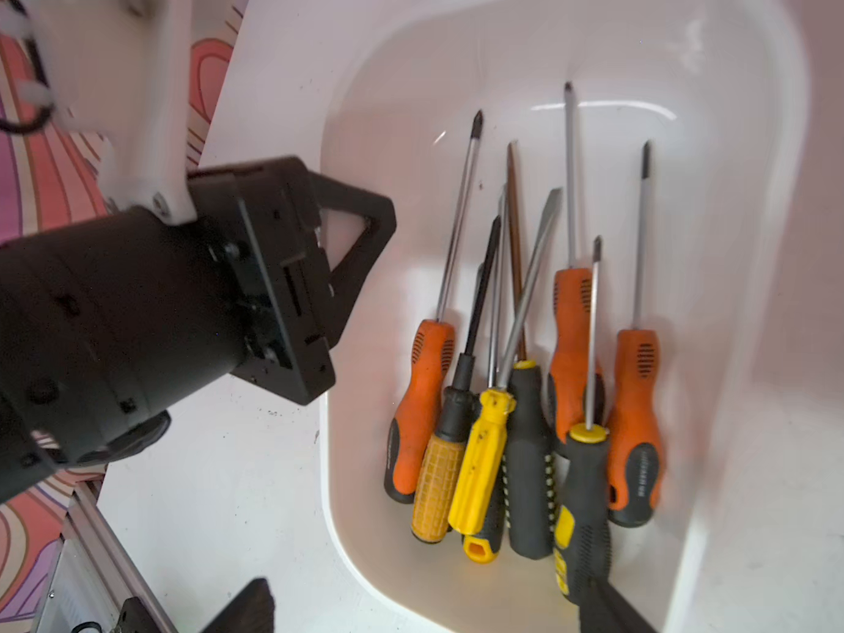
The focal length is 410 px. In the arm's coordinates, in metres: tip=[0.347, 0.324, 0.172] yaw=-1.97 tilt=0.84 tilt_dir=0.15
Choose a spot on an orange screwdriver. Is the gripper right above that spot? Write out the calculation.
Orange screwdriver: pixel (432, 352)
Where the gripper would land: (563, 534)
Error right in the image: about -0.066 m
Error up in the image: about 0.086 m
Image right, in the arm's axes = (cos(yaw), sin(yaw)) = (cos(-1.97), sin(-1.97)) = (-0.389, -0.921)
Image up, in the arm's axes = (-sin(yaw), cos(yaw)) = (0.921, -0.389)
Move = error right * image right + error up * image up = -0.066 * (-0.389, -0.921) + 0.086 * (0.921, -0.389) = (0.105, 0.027) m
New position = tip + move = (0.347, 0.324) + (0.105, 0.027) = (0.452, 0.351) m
Length of the move = sqrt(0.105^2 + 0.027^2) = 0.108 m
Lined up (within 0.02 m)? 0.108 >= 0.02, so no
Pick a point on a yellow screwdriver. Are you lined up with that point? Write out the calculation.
Yellow screwdriver: pixel (489, 431)
Where the gripper would land: (563, 534)
Error right in the image: about -0.032 m
Error up in the image: about 0.044 m
Image right, in the arm's axes = (cos(yaw), sin(yaw)) = (cos(-1.97), sin(-1.97)) = (-0.389, -0.921)
Image up, in the arm's axes = (-sin(yaw), cos(yaw)) = (0.921, -0.389)
Move = error right * image right + error up * image up = -0.032 * (-0.389, -0.921) + 0.044 * (0.921, -0.389) = (0.053, 0.012) m
New position = tip + move = (0.347, 0.324) + (0.053, 0.012) = (0.400, 0.336) m
Length of the move = sqrt(0.053^2 + 0.012^2) = 0.054 m
Lined up (within 0.02 m)? 0.054 >= 0.02, so no
